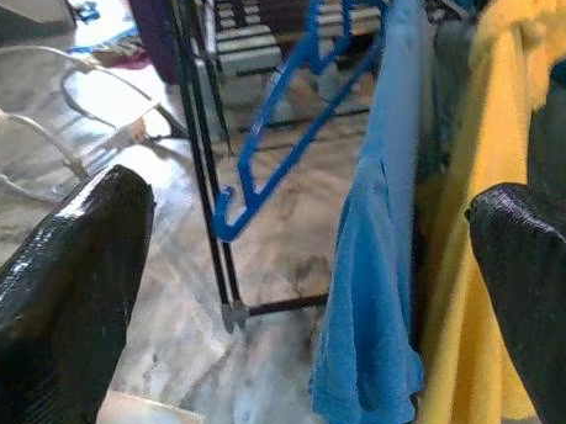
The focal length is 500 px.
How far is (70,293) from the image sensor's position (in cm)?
6.3

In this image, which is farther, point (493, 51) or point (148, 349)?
point (148, 349)

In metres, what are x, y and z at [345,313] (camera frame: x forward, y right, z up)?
(0.294, 0.036, -0.059)

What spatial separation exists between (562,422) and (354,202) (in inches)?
8.88

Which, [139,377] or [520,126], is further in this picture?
[139,377]

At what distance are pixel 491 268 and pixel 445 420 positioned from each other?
378 mm

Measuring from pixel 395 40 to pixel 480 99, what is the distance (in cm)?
8.7

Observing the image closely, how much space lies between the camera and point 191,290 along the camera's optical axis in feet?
3.83

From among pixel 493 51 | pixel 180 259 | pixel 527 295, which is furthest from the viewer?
pixel 180 259

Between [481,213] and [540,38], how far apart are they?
373 mm

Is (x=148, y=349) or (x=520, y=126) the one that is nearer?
(x=520, y=126)

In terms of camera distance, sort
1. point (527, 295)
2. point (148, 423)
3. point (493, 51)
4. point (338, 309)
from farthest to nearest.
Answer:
point (148, 423) > point (493, 51) > point (338, 309) > point (527, 295)

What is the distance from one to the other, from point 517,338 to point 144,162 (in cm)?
160.7

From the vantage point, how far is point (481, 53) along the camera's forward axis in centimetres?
38.8

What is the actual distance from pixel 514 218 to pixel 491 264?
12 mm

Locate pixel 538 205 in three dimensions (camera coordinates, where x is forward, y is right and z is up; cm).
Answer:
(8.7, 4.3, 0.1)

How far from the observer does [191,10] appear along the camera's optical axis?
0.91 metres

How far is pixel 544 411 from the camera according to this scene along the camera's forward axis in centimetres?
8.3

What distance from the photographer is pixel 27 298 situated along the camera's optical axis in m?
0.06

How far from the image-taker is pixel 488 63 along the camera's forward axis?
37.9 centimetres

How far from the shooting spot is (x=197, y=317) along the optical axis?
1.11 m

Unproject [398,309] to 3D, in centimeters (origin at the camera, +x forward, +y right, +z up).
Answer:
(31.3, 7.1, -6.0)

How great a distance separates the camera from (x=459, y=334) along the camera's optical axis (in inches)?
16.20
